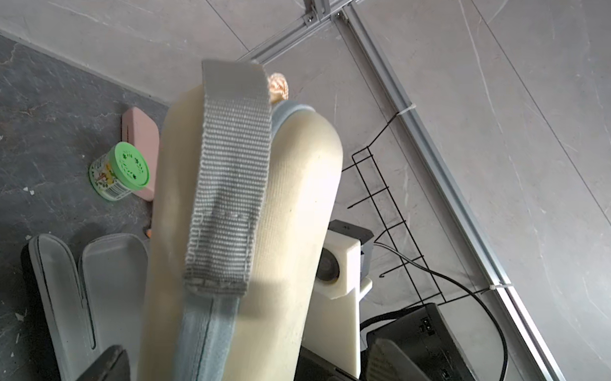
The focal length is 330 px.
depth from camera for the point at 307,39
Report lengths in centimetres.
Somewhere near 80.5 centimetres.

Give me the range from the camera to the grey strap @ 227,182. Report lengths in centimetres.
Estimated at 8.7 centimetres.

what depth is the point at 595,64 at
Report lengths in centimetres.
Roughly 72.0 centimetres from the viewpoint.

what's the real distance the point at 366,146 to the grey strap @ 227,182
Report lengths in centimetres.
roughly 72.5 centimetres

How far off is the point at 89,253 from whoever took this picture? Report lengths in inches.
I'd say 14.2 inches.

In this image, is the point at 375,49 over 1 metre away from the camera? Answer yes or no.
no

